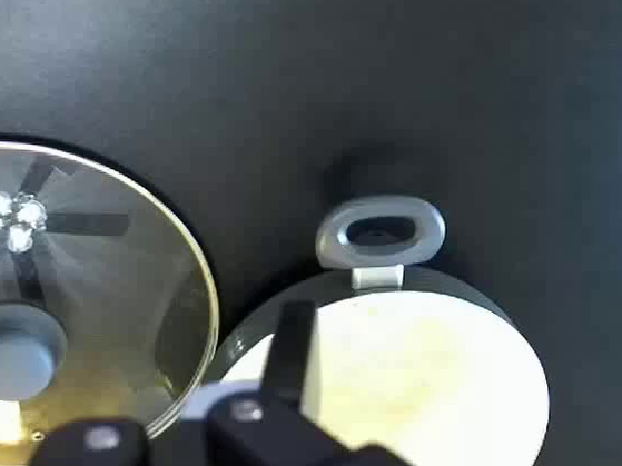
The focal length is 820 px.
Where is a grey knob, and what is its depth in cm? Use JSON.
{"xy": [12, 333], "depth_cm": 50.3}
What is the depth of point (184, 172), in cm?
53.0
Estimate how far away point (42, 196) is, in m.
0.52
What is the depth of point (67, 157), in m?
0.51
